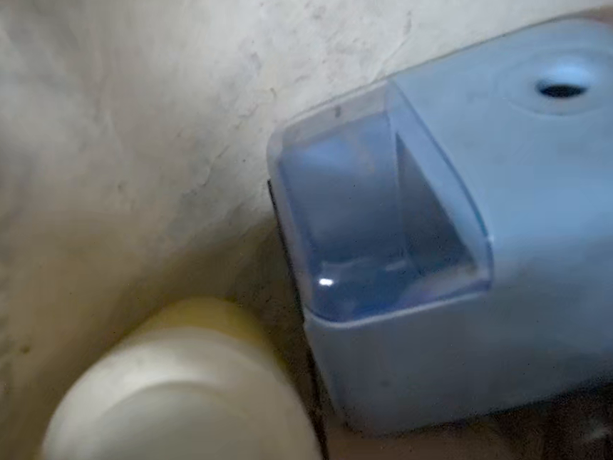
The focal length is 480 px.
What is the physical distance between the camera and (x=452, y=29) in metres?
0.108

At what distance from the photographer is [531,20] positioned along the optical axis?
4.39 inches

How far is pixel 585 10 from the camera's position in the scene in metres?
0.113

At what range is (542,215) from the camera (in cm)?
8.3

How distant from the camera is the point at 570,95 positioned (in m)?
0.100

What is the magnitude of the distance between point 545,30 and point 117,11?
0.274ft

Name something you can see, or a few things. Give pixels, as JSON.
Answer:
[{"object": "cream pencil sharpener", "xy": [145, 416]}, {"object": "light blue sharpener", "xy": [515, 239]}]

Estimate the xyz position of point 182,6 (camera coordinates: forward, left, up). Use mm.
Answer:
(89, 24, 39)

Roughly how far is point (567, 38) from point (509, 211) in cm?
4.1

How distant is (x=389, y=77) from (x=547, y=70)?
0.092ft

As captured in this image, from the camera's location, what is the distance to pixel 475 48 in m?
0.108

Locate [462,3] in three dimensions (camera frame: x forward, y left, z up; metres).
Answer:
(0.106, -0.030, 0.042)

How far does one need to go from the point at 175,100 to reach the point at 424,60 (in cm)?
5.4

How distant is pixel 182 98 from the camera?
0.318 ft

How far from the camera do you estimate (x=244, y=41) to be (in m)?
0.096
